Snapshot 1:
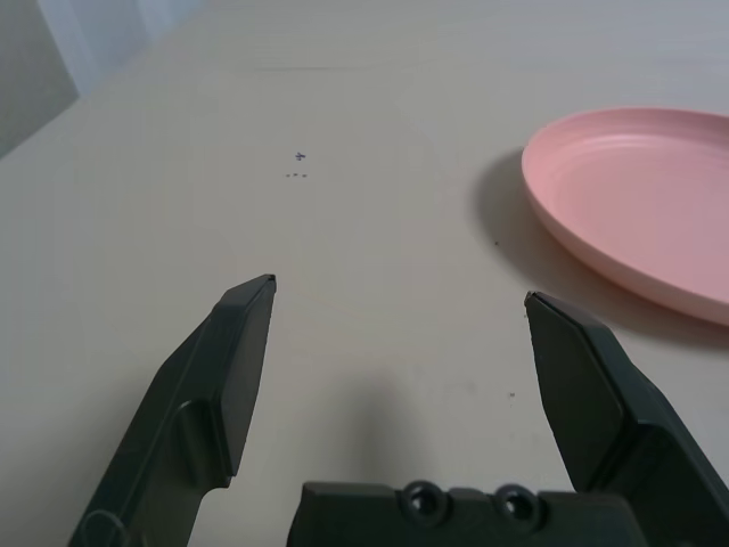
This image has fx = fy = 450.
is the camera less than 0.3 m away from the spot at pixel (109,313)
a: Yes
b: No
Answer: a: Yes
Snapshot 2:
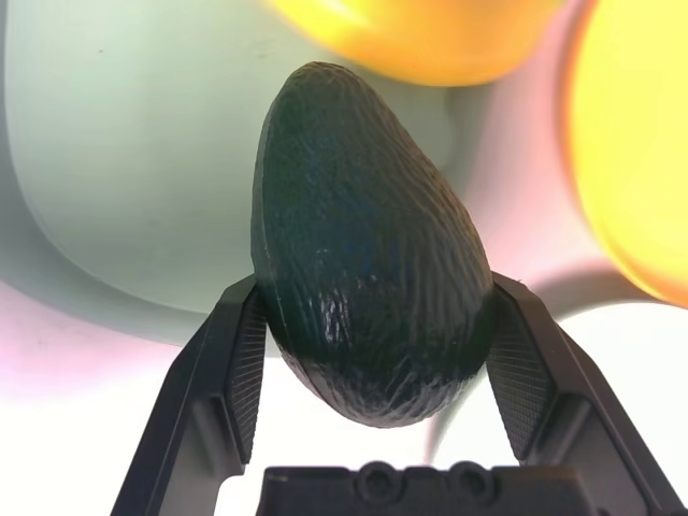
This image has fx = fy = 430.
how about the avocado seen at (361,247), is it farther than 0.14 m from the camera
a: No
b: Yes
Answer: a: No
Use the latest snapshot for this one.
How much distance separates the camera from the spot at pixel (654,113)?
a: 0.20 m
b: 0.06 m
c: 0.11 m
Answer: a: 0.20 m
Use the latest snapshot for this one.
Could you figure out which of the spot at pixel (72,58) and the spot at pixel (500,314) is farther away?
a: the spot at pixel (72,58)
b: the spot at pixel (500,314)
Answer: a: the spot at pixel (72,58)
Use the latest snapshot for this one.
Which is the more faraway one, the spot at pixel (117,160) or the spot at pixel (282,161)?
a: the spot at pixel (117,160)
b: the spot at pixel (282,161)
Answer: a: the spot at pixel (117,160)
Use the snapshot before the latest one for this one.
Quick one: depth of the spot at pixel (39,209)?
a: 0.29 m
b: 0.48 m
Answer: a: 0.29 m
